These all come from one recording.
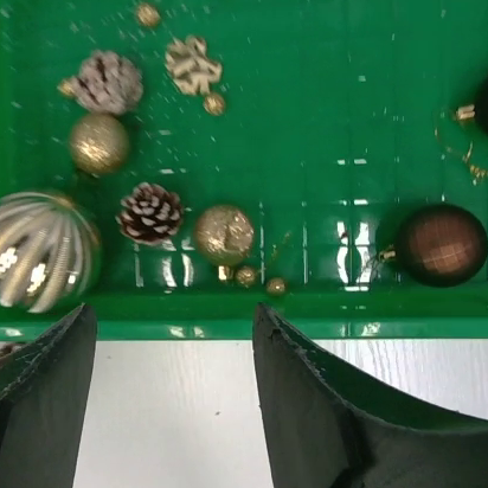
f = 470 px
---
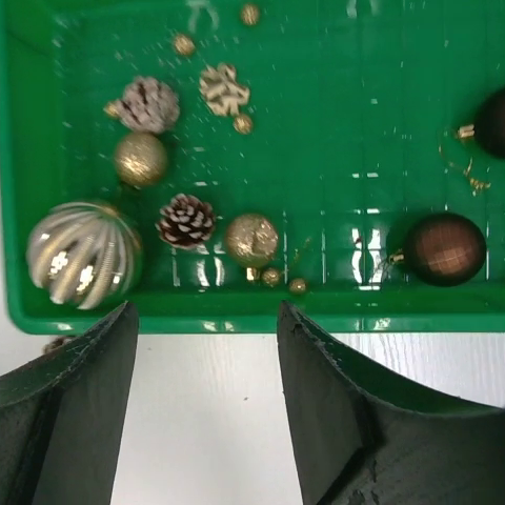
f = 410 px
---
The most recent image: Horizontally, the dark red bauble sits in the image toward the right.
